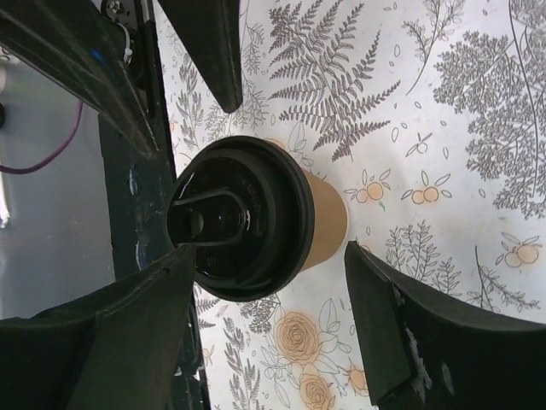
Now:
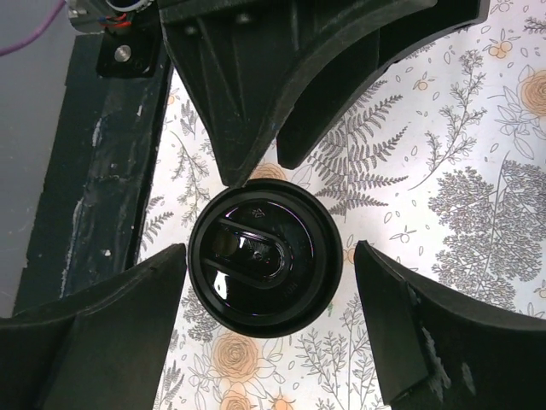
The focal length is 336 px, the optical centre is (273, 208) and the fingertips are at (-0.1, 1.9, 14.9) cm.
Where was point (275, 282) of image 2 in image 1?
[239, 232]
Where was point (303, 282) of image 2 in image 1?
[263, 218]
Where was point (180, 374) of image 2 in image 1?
[256, 370]
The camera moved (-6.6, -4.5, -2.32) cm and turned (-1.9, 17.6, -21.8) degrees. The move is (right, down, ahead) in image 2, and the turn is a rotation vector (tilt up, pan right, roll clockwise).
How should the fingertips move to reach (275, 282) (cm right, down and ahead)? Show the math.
Match in image 1: (239, 232)
Lens distortion: small
Without the rotation = (239, 232) rotated by (1.9, -17.6, 21.8) degrees = (125, 186)
Disparity in x = 125 - 275 = -150 px
Pixels from centre = 125 - 273 = -148 px
Depth = (focal length · move right - pixels from centre · move ahead) / disparity = (336 · (-6.6) - (-148) · (-2.32)) / (-150) = (-2217.6 - 343.36) / (-150) = -2560.96 / (-150) = 17.1 cm
Right of the camera = (x - centre x) · depth / focal length = (275 - 273) · 17.1 / 336 = 0.1 cm
Down from the camera = (y - centre y) · depth / focal length = (282 - 208) · 17.1 / 336 = 3.8 cm
Offset = (right, down, depth) - fingertips = (0.1, 3.8, 17.1) - (-0.1, 1.9, 14.9) = (0.2, 1.9, 2.2) cm
Between the fingers? no
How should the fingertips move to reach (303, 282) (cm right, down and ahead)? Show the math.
Match in image 1: (263, 218)
Lens distortion: small
Without the rotation = (263, 218) rotated by (1.9, -17.6, 21.8) degrees = (157, 182)
Disparity in x = 157 - 303 = -146 px
Pixels from centre = 157 - 273 = -116 px
Depth = (focal length · move right - pixels from centre · move ahead) / disparity = (336 · (-6.6) - (-116) · (-2.32)) / (-146) = (-2217.6 - 269.12) / (-146) = -2486.72 / (-146) = 17.0 cm
Right of the camera = (x - centre x) · depth / focal length = (303 - 273) · 17.0 / 336 = 1.5 cm
Down from the camera = (y - centre y) · depth / focal length = (282 - 208) · 17.0 / 336 = 3.7 cm
Offset = (right, down, depth) - fingertips = (1.5, 3.7, 17.0) - (-0.1, 1.9, 14.9) = (1.6, 1.8, 2.1) cm
Between the fingers? no
